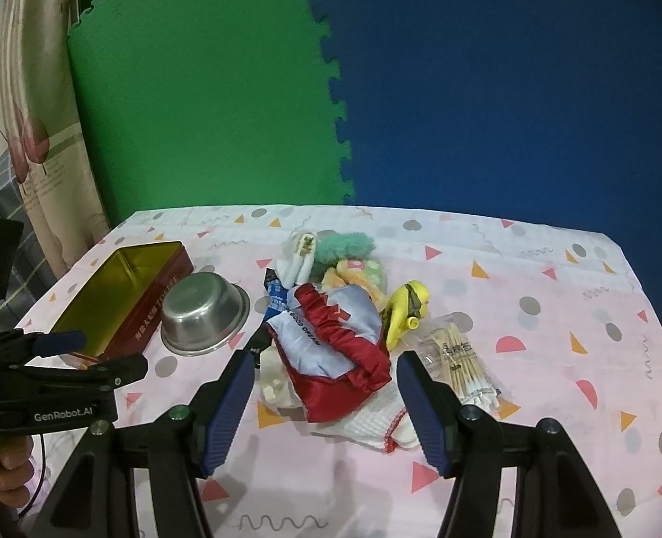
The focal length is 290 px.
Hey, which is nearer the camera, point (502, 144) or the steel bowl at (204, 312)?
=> The steel bowl at (204, 312)
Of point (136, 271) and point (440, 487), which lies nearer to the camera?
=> Point (440, 487)
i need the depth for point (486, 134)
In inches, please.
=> 15.1 inches
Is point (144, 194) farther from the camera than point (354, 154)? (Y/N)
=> Y
